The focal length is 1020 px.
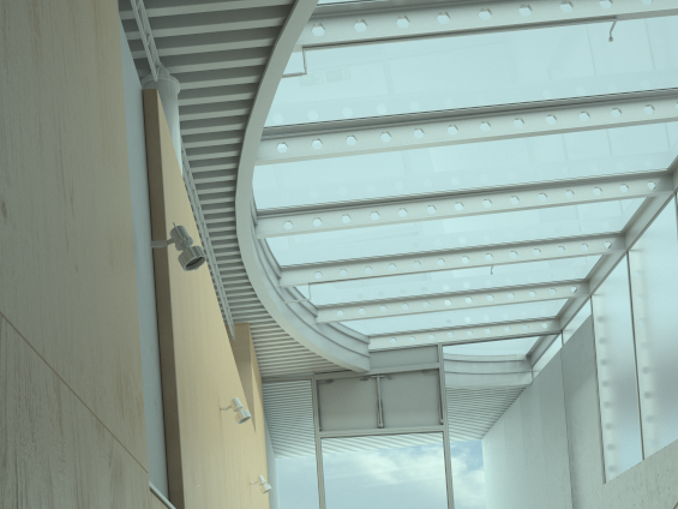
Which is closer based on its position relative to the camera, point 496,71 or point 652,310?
point 496,71

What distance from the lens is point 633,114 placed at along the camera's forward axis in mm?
10057

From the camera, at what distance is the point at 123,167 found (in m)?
4.13

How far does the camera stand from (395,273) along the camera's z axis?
1308 cm

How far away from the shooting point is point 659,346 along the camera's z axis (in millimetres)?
11965

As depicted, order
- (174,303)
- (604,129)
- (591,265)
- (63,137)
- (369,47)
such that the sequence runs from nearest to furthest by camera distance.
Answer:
(63,137) → (174,303) → (369,47) → (604,129) → (591,265)

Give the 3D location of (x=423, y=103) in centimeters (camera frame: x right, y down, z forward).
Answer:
(73, -121, 972)

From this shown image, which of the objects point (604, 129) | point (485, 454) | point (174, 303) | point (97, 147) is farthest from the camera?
point (485, 454)

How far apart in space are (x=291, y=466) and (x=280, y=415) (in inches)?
31.2

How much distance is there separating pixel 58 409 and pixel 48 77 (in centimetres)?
90

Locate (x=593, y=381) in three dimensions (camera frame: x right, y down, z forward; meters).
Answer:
(3.56, 1.66, 14.52)

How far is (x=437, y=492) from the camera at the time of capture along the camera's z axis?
50.9ft

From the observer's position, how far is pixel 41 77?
9.54 ft

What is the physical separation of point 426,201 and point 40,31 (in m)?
8.77

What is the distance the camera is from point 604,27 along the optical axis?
8.96 meters

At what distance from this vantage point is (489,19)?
866 centimetres

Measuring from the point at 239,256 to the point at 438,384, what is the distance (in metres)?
5.92

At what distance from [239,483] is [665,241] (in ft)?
19.2

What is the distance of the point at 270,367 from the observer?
15.5 meters

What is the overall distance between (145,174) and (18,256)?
2976 mm

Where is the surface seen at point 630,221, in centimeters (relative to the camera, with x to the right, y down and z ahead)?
(350, -39, 1298)

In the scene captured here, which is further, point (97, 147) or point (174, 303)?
point (174, 303)

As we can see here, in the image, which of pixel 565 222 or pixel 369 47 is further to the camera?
pixel 565 222
